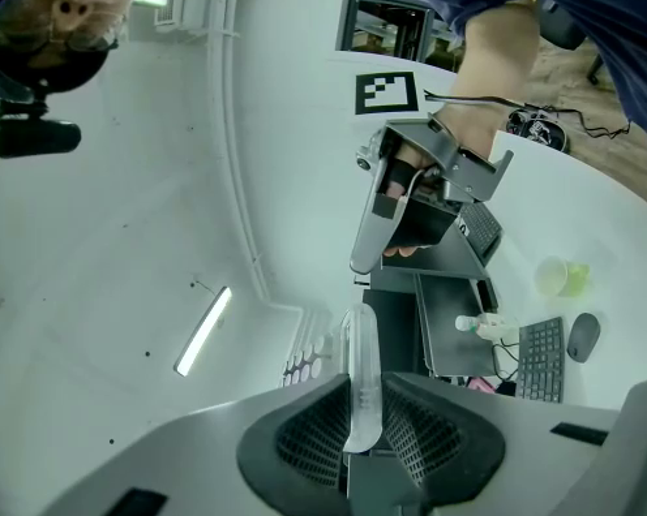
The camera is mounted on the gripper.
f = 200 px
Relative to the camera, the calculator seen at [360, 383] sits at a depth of 9 centimeters.
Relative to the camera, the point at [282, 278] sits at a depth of 353 centimeters.
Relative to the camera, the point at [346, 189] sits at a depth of 239 centimeters.
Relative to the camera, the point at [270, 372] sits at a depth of 285 centimeters.
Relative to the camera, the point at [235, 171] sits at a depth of 225 centimeters.
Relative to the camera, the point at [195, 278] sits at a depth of 258 centimeters.
